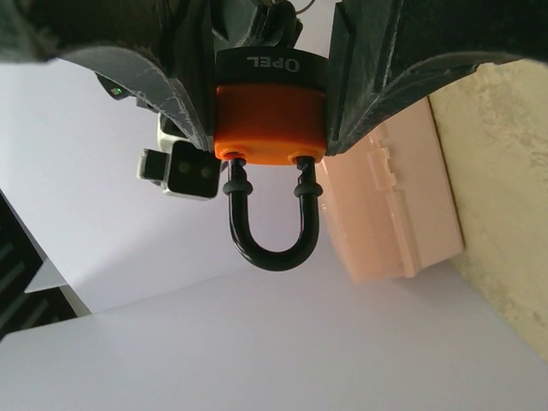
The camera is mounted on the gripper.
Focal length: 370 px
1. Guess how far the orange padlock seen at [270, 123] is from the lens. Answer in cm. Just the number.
12.6
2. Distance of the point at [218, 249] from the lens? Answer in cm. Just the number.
96.1
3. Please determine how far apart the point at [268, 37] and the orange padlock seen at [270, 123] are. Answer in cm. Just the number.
4.9
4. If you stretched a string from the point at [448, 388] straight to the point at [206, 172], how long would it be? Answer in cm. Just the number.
51.5
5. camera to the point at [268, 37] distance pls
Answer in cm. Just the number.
15.2
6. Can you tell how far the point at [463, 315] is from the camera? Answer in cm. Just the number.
67.3
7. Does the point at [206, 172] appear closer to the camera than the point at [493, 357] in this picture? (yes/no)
Yes
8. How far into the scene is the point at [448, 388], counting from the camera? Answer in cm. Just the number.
56.8
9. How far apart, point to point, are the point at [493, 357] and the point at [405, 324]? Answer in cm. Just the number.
14.2
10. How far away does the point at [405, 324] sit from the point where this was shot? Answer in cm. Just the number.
69.0
